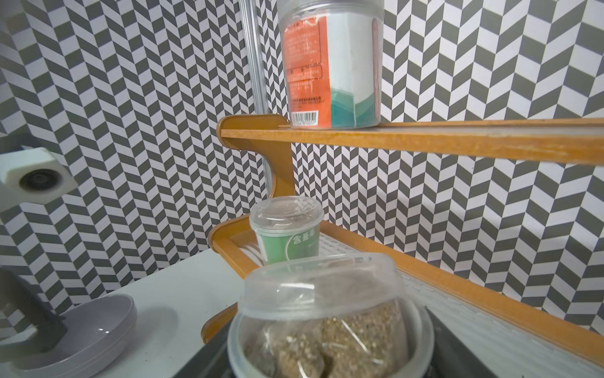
does the gripper's pointing line pass within 1 inch of the container seen at (286, 218)
Nope

Compute the distance along the gripper's forward axis from the finger tips to the container seen at (286, 218).
About 4.8 inches

